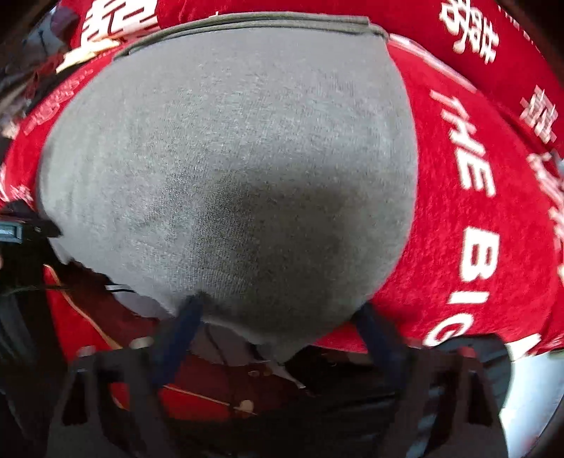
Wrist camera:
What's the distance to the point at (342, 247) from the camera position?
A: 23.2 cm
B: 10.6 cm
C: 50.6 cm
B
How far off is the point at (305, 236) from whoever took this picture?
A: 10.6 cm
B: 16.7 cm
A
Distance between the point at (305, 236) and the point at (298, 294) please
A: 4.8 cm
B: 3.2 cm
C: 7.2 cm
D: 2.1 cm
B
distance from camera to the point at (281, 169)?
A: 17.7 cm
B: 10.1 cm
B
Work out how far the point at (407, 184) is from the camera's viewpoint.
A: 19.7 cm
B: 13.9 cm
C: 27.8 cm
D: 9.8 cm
D
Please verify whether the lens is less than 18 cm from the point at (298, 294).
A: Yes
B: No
A
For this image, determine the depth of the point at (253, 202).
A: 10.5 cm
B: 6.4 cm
A
